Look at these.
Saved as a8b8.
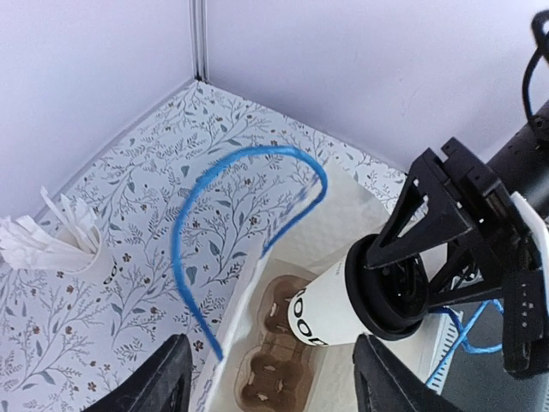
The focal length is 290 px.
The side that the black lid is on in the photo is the right.
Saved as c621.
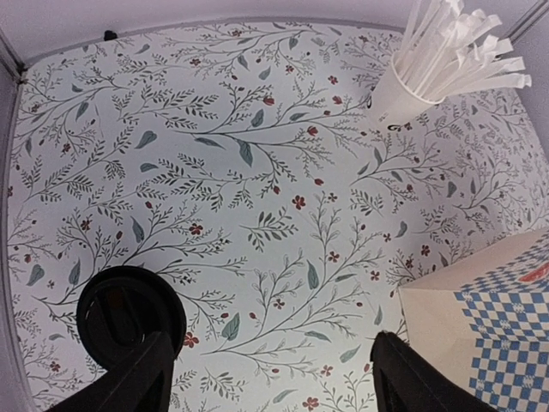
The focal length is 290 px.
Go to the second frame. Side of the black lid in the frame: left.
